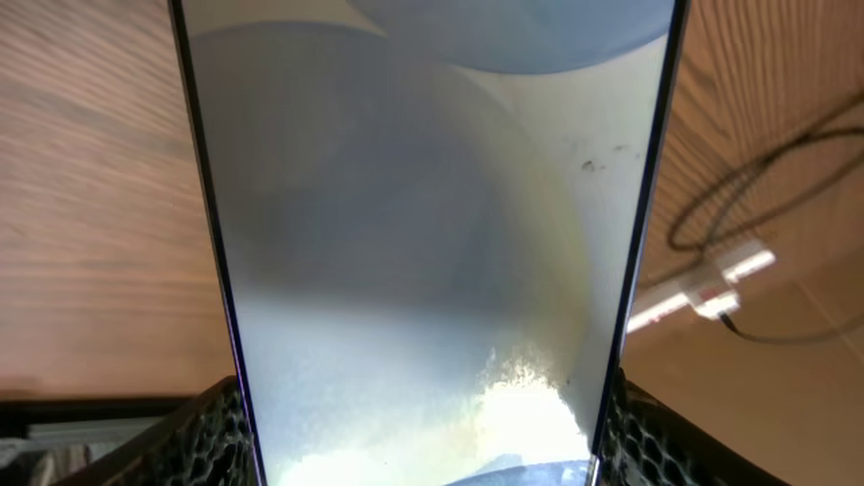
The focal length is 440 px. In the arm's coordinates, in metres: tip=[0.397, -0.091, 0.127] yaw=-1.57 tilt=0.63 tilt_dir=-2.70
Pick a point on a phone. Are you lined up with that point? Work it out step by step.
Phone: at (427, 132)
Where the gripper would land if it went straight down: (428, 399)
Offset right in the picture: about 0.009 m
Offset up in the picture: about 0.048 m
Picture right, in the arm's axes = (cos(yaw), sin(yaw)) = (cos(-1.57), sin(-1.57)) = (0.001, -1.000)
Picture up, in the arm's axes = (-sin(yaw), cos(yaw)) = (1.000, 0.001)
Move = offset right * picture right + offset up * picture up = 0.009 * (0.001, -1.000) + 0.048 * (1.000, 0.001) = (0.048, -0.009) m
Goal = tip + move = (0.397, -0.091) + (0.048, -0.009) = (0.445, -0.100) m
Length of the move = sqrt(0.048^2 + (-0.009)^2) = 0.049 m
Lined up (within 0.02 m)? 0.049 >= 0.02, so no
